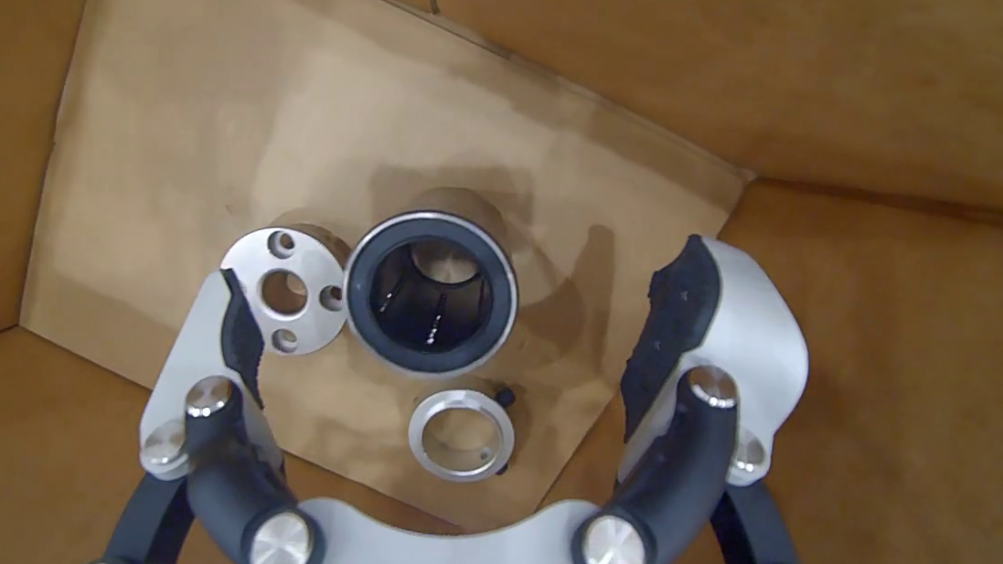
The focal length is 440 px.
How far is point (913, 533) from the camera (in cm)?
7.5
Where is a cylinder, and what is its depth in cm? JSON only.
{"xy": [442, 273], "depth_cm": 18.7}
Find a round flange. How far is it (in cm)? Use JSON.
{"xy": [287, 273], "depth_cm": 18.9}
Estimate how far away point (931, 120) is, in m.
0.068
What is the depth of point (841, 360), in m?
0.107
